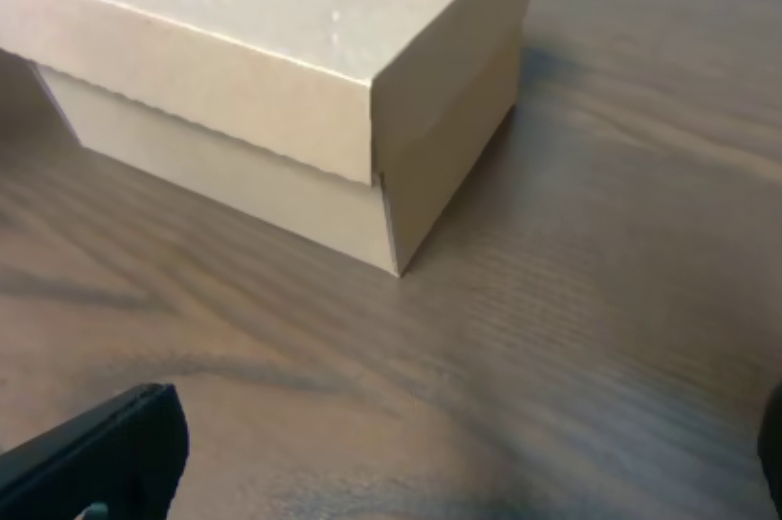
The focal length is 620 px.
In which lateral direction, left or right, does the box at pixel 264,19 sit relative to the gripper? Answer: I'm going with left.
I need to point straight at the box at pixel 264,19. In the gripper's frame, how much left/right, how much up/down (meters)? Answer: Go 0.069 m to the left and 0.042 m up.
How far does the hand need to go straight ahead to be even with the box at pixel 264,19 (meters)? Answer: 0.140 m in the pointing direction.
